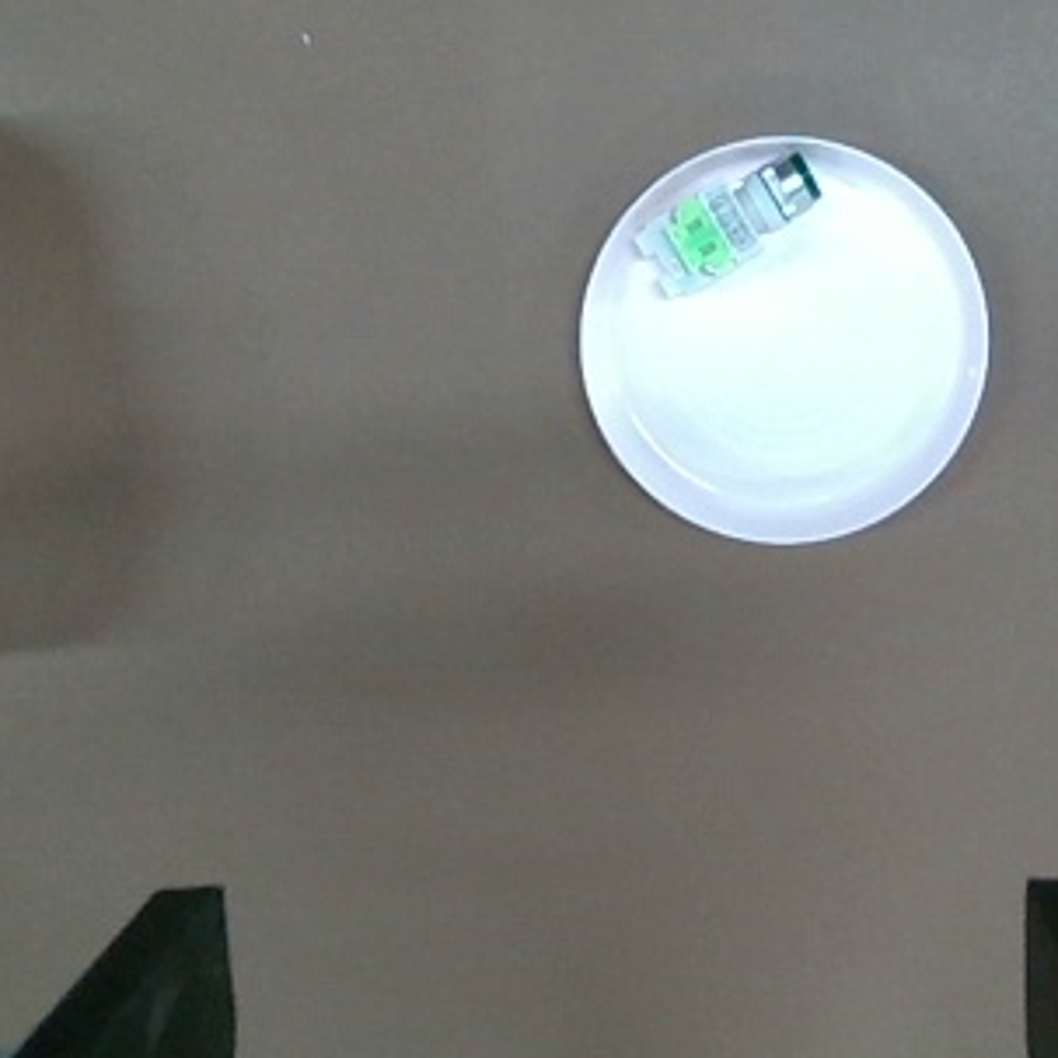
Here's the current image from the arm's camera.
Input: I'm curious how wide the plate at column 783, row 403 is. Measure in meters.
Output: 0.184 m.
